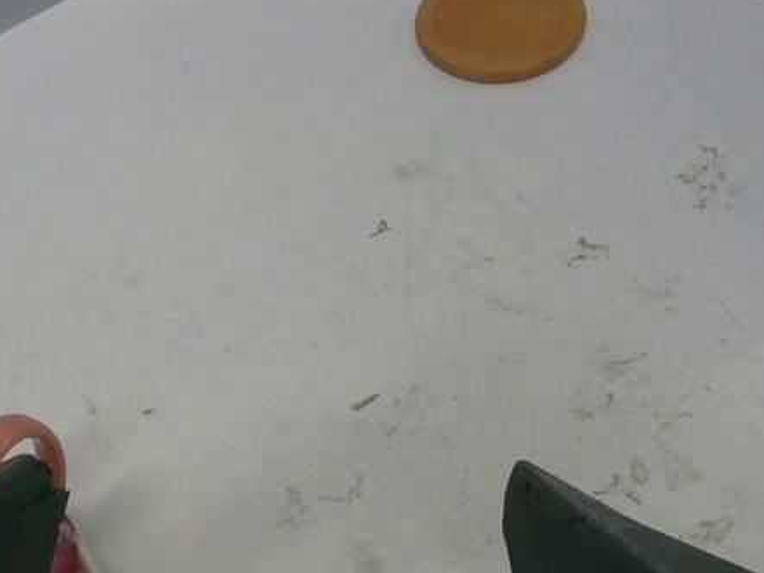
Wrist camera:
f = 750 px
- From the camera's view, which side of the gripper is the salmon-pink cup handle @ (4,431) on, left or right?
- Left
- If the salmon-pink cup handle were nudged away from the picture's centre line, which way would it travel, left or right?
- Left
